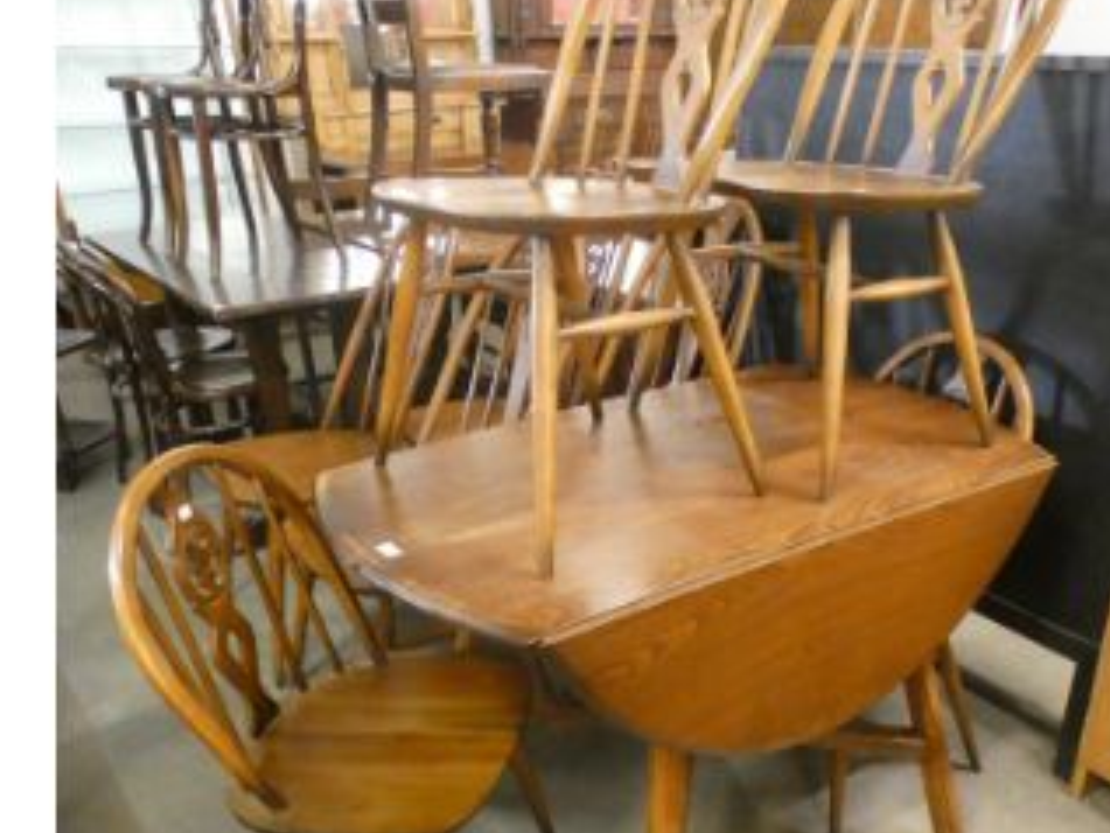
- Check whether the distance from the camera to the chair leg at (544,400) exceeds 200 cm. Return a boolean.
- False
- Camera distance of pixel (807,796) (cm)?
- ~206 cm.
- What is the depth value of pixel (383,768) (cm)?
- ~157 cm.
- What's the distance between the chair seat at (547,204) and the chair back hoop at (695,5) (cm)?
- ~40 cm.
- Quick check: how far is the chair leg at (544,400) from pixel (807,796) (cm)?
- ~104 cm.
